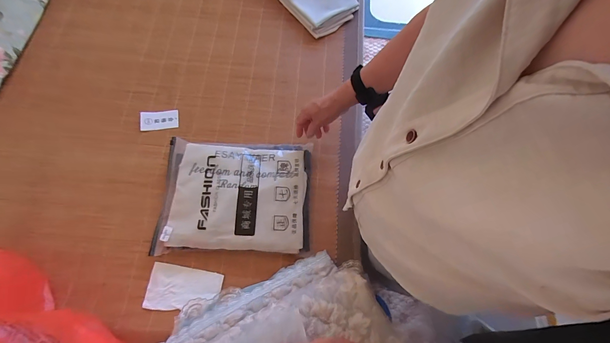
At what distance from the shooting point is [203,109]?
2.489 feet

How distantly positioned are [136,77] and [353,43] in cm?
62.3

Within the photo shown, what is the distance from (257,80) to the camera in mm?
793

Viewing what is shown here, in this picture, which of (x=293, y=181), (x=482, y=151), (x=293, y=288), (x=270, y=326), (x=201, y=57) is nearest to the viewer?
(x=482, y=151)

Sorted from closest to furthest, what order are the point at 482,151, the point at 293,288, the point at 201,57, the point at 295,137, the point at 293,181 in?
the point at 482,151 < the point at 293,288 < the point at 293,181 < the point at 295,137 < the point at 201,57

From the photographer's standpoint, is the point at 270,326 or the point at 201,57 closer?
the point at 270,326

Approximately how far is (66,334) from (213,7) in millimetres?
871

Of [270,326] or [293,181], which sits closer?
[270,326]

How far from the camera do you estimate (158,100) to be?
2.510 ft

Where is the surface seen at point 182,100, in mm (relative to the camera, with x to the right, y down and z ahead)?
(-328, -190, 762)

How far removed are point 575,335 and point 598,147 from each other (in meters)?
0.12

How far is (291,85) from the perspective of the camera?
809 mm

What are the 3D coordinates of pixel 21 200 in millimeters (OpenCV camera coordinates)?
(-652, 67, 655)

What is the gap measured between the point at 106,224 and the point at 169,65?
45.6 centimetres

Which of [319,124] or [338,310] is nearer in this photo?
[338,310]

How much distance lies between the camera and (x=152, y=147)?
0.71 metres

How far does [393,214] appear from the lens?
29.1cm

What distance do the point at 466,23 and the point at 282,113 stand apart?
583 millimetres

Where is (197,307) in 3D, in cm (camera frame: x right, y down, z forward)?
(-21.5, 27.3, 56.9)

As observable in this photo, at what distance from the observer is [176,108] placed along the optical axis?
758 mm

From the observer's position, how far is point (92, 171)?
0.68 metres

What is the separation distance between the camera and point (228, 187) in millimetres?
628

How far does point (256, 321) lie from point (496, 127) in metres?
0.47
